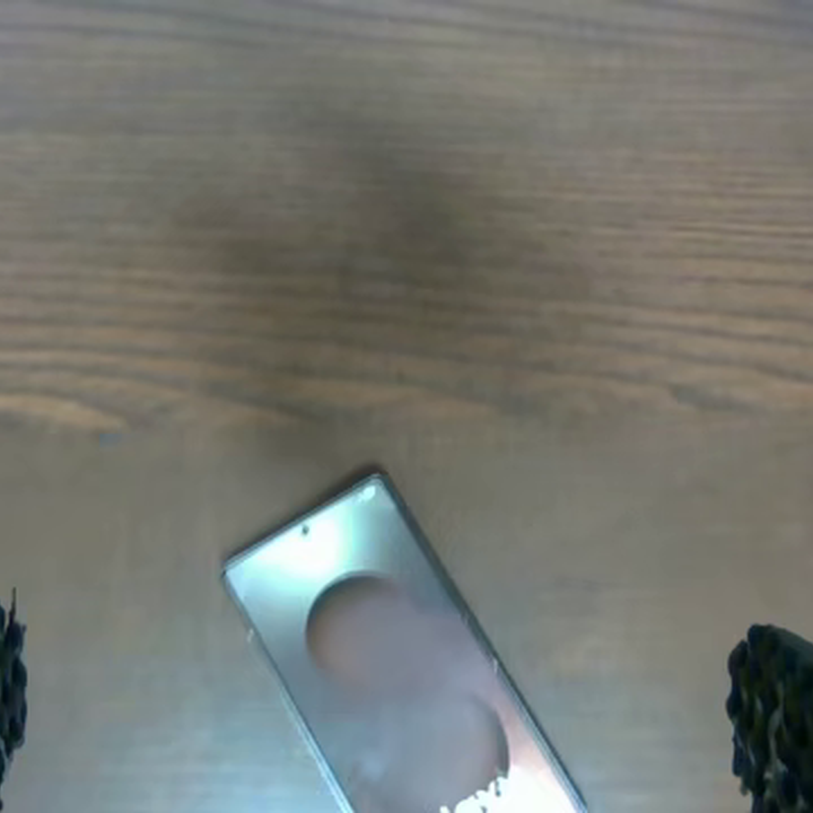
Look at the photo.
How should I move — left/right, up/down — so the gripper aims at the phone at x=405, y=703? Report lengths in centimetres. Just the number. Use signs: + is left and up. [-0.5, -15.6]
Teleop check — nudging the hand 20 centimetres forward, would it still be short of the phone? No.
